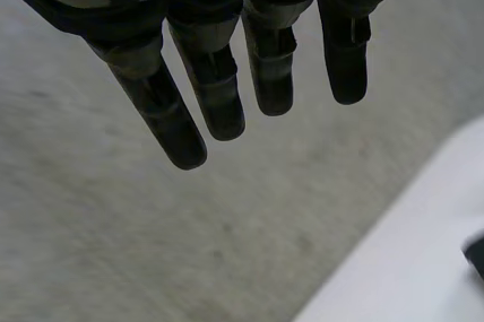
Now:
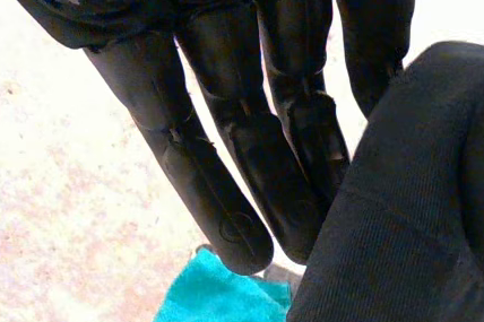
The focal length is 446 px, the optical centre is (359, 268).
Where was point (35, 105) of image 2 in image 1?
out of view
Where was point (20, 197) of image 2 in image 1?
out of view
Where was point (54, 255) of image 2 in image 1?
out of view
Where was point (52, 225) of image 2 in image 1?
out of view
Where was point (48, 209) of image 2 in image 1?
out of view
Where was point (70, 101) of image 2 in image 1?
out of view
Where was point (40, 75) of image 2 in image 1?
out of view
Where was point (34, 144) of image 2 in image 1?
out of view
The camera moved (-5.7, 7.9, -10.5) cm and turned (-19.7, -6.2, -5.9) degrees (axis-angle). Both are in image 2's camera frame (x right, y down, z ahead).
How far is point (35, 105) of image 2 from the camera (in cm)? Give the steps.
Match in image 1: out of view, so can't triangulate
Depth ≈ 54.5 cm
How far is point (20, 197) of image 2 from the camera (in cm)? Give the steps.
Match in image 1: out of view, so can't triangulate
Depth ≈ 56.5 cm
